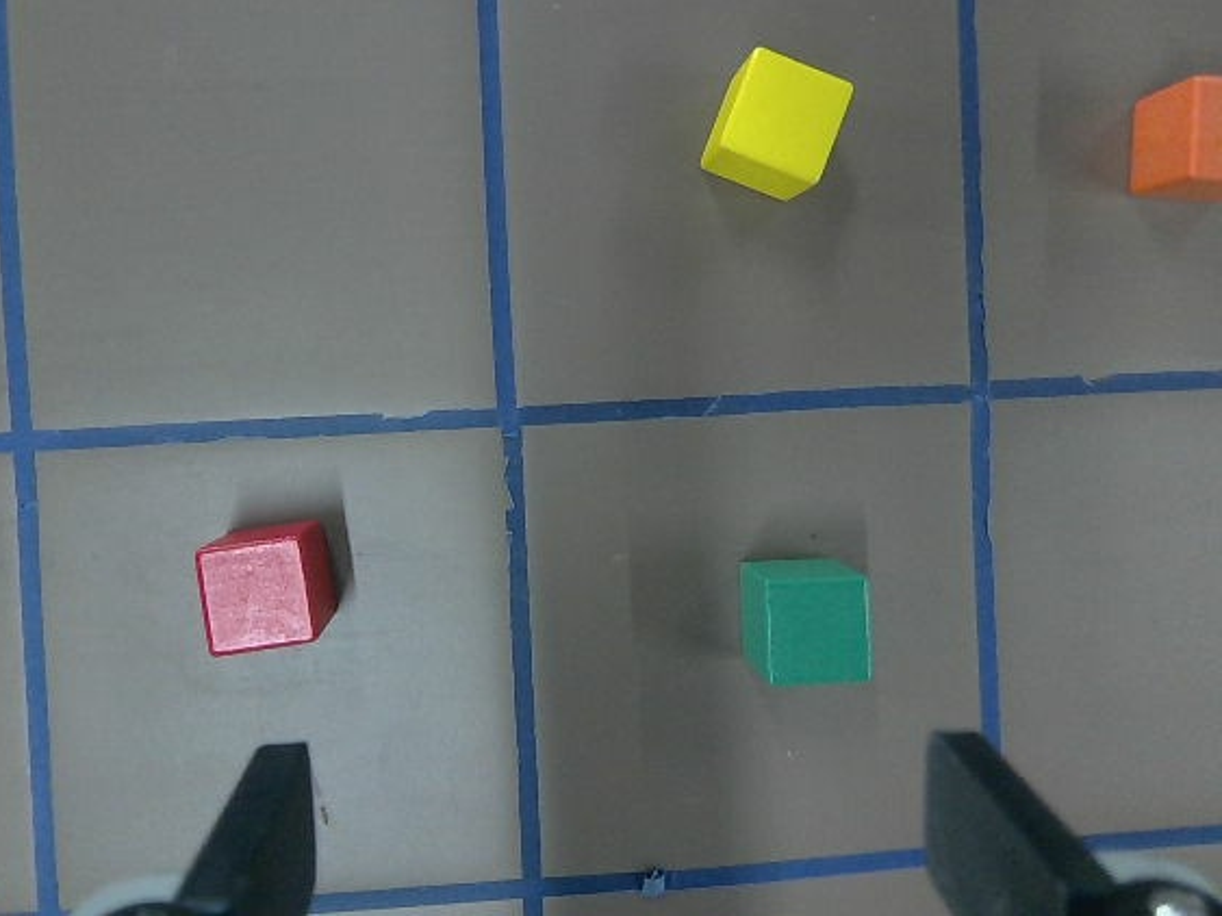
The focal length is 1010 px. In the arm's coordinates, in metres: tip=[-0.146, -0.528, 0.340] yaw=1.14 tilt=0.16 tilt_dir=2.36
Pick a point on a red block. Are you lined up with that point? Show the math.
Red block: at (270, 595)
Where the gripper would land: (527, 539)
Offset right in the image ≈ -0.116 m
Offset up in the image ≈ -0.017 m
Image right, in the arm's axes = (cos(yaw), sin(yaw)) = (cos(1.14), sin(1.14)) = (0.418, 0.909)
Image up, in the arm's axes = (-sin(yaw), cos(yaw)) = (-0.909, 0.418)
Move = offset right × image right + offset up × image up = -0.116 × (0.418, 0.909) + (-0.017) × (-0.909, 0.418) = (-0.033, -0.113) m
New position = tip + move = (-0.146, -0.528) + (-0.033, -0.113) = (-0.179, -0.641) m
Distance to move = √((-0.033)² + (-0.113)²) = 0.118 m
Lined up (within 0.02 m)? 0.118 ≥ 0.02, so no
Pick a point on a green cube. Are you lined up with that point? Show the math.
Green cube: at (804, 606)
Where the gripper would land: (527, 539)
Offset right in the image ≈ 0.126 m
Offset up in the image ≈ -0.029 m
Image right, in the arm's axes = (cos(yaw), sin(yaw)) = (cos(1.14), sin(1.14)) = (0.418, 0.909)
Image up, in the arm's axes = (-sin(yaw), cos(yaw)) = (-0.909, 0.418)
Move = offset right × image right + offset up × image up = 0.126 × (0.418, 0.909) + (-0.029) × (-0.909, 0.418) = (0.079, 0.102) m
New position = tip + move = (-0.146, -0.528) + (0.079, 0.102) = (-0.067, -0.426) m
Distance to move = √(0.079² + 0.102²) = 0.129 m
Lined up (within 0.02 m)? 0.129 ≥ 0.02, so no
